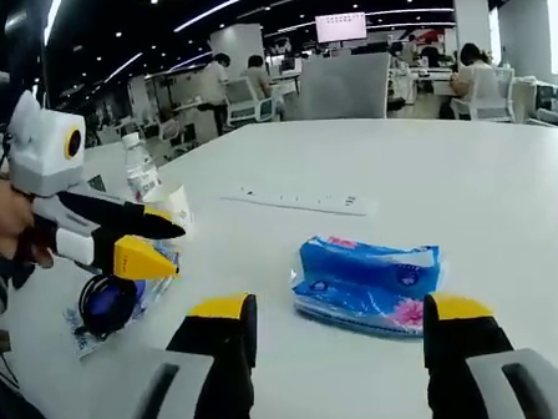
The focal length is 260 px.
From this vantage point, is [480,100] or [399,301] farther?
[480,100]

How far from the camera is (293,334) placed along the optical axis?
236 millimetres

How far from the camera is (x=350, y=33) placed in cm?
254.8

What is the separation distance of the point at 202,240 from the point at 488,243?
0.42 m

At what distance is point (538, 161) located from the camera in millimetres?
383

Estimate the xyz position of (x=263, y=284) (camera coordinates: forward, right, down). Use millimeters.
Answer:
(303, -20, 89)

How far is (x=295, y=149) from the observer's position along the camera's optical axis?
71.5cm

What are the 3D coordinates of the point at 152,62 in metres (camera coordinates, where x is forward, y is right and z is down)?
(4.735, -3.007, -3.073)

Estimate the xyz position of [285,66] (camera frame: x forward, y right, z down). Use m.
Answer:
(3.423, 0.033, -2.053)

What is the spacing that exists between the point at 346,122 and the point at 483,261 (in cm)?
75.3

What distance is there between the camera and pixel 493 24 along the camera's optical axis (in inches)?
103.09

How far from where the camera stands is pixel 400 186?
434 mm

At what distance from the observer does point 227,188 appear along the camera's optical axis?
1.848ft

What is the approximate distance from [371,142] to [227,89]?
289.7 cm

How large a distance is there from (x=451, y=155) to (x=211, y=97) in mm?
3525

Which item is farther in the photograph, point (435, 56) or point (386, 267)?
point (435, 56)

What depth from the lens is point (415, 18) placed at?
3.80 m

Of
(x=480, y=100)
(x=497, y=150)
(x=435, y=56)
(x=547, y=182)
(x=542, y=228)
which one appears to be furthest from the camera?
(x=435, y=56)

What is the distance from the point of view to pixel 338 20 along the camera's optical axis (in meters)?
2.51

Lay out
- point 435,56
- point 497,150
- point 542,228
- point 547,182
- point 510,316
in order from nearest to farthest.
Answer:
1. point 510,316
2. point 542,228
3. point 547,182
4. point 497,150
5. point 435,56

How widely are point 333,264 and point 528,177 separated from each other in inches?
18.31

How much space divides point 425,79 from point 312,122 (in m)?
2.21

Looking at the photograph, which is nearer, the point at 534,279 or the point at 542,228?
the point at 534,279
